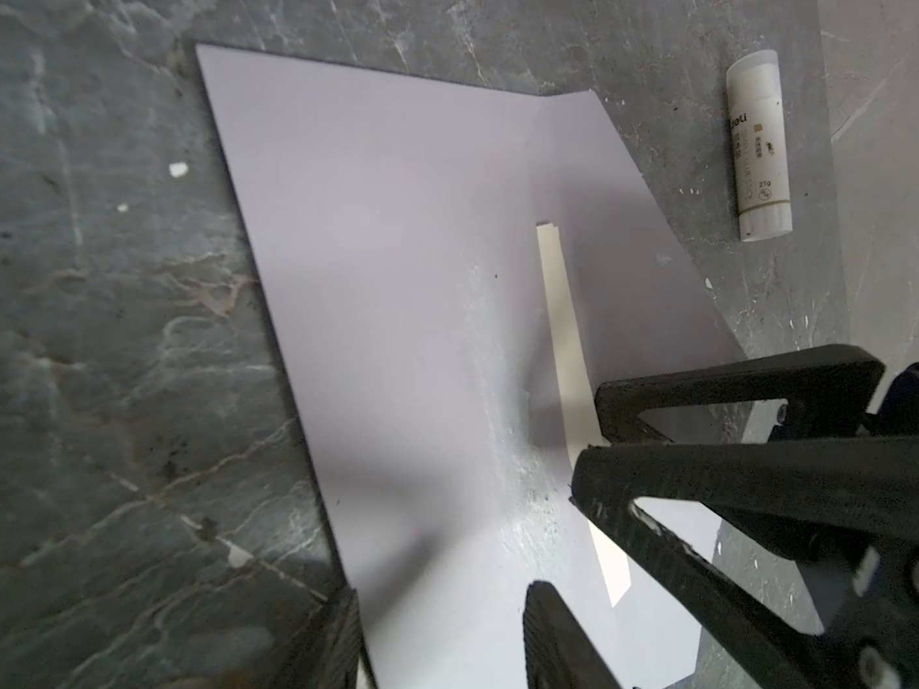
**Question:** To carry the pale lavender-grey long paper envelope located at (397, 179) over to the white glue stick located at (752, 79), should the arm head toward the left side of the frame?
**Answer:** no

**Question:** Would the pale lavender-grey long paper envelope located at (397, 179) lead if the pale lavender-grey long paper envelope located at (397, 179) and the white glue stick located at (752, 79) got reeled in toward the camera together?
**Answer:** yes

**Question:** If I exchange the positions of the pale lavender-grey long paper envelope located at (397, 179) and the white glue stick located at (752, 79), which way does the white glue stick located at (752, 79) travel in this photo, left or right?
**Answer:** left

